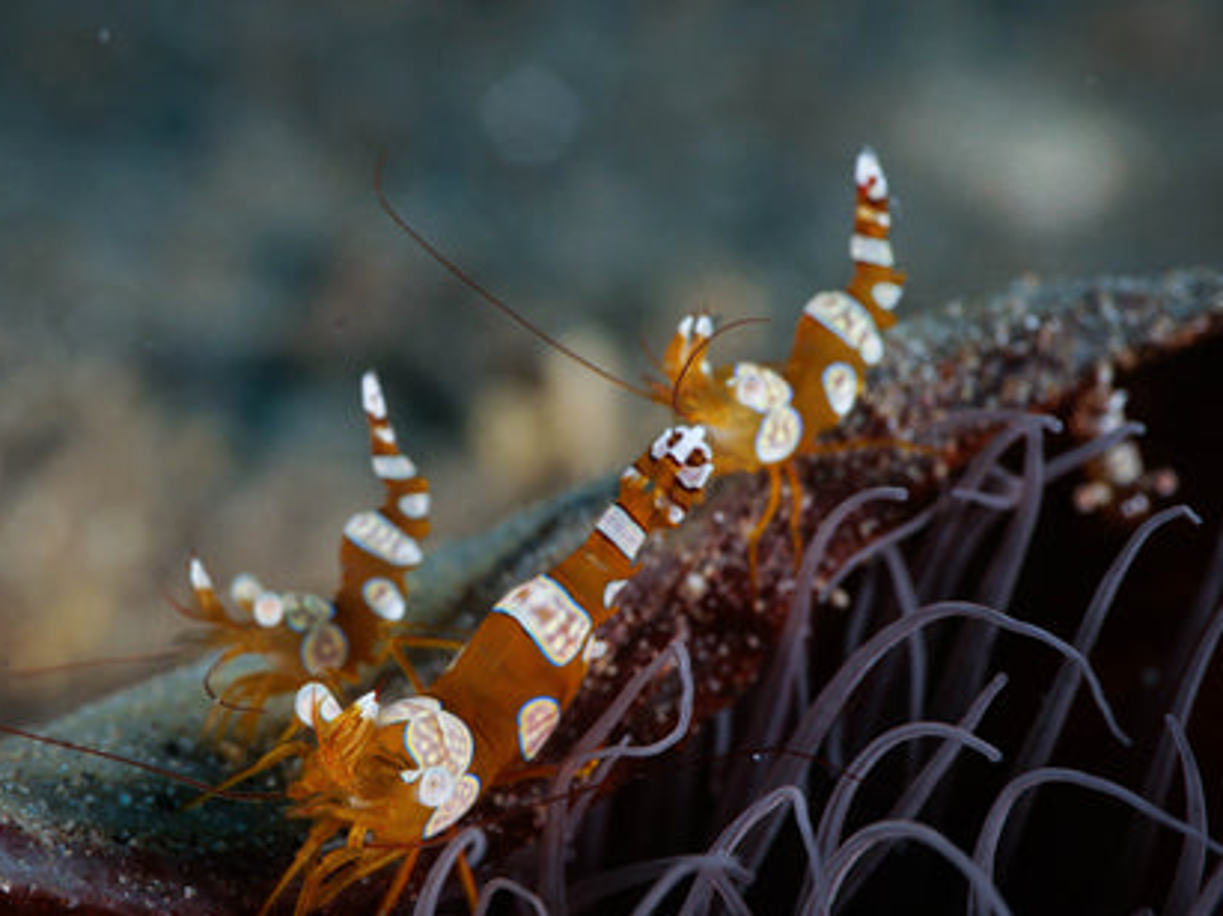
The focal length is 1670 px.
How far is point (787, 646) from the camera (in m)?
0.05
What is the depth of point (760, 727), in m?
0.05
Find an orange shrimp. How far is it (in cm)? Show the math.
Pixel: (465, 706)
Endpoints: (263, 914), (709, 450)
Size in the image = √((709 - 263)² + (914 - 450)²) = 644 px
Actual size ≈ 1.7 cm
Depth = focal length × actual size / size in the image = 1670 × 1.7 / 644 = 4.4 cm
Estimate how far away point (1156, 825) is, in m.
0.04
